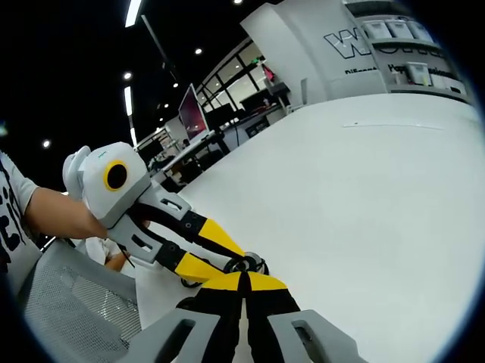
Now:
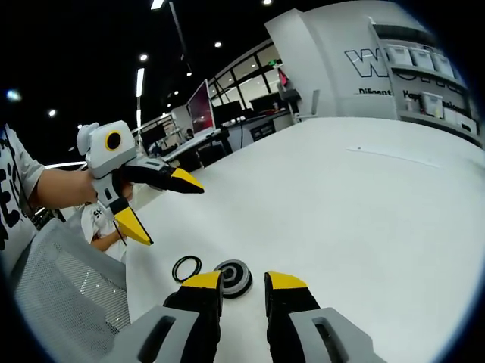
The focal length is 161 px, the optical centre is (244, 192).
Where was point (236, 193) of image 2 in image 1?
[239, 189]
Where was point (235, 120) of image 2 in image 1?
[229, 123]
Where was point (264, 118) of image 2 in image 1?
[257, 116]
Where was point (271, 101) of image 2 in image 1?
[261, 98]
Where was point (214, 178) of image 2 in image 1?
[214, 180]
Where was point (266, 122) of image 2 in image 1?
[259, 119]
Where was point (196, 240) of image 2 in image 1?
hidden
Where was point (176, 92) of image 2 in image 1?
[166, 105]
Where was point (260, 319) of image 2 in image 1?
hidden
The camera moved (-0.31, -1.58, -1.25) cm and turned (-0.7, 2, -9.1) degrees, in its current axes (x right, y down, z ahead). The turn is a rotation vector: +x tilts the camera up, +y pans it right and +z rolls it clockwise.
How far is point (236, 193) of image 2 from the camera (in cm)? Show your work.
Match in image 1: (239, 189)
Lens distortion: small
Without the rotation = (239, 189) rotated by (0.7, -2, 9.1) degrees = (234, 186)
Parallax in y = 186 - 193 = -7 px, too small to triangulate
Estimated depth ~ 33.8 cm
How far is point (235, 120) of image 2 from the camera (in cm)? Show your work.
Match in image 1: (229, 123)
Lens distortion: too large to triangulate
Estimated depth ~ 239.3 cm
